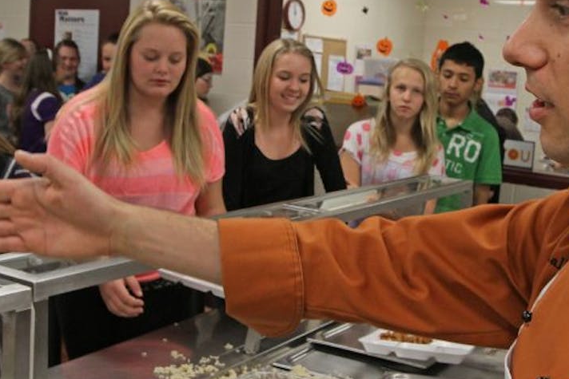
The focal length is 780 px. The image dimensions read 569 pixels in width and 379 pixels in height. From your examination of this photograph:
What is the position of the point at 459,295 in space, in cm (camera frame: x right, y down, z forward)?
(29, 18, 128)

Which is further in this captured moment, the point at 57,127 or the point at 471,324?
the point at 57,127

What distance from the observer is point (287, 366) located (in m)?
1.96

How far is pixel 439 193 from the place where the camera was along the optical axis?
7.36 ft

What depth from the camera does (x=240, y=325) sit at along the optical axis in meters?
2.18

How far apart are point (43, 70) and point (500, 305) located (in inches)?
177

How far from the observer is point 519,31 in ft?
3.11

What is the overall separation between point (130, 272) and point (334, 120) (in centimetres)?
485

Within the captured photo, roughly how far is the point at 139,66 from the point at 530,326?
1.80 meters

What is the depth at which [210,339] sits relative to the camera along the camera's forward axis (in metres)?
2.09

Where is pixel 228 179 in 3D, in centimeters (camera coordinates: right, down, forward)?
(-23, -4, 321)

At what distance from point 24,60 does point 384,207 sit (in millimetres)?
4320

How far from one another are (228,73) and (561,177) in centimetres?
256

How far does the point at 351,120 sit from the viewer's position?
6.14 meters

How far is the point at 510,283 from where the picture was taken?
1266 millimetres

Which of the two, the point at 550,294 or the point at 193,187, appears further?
the point at 193,187

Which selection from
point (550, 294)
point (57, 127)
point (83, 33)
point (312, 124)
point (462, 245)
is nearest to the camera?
point (550, 294)

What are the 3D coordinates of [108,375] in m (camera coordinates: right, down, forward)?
(-0.41, 0.43, 1.84)

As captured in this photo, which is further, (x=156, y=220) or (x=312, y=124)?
(x=312, y=124)

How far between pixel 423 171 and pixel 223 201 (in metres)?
1.05

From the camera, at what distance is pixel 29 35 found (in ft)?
23.9

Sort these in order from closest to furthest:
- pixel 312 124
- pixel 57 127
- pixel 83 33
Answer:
pixel 57 127 < pixel 312 124 < pixel 83 33

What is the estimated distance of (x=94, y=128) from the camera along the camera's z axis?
8.22 feet
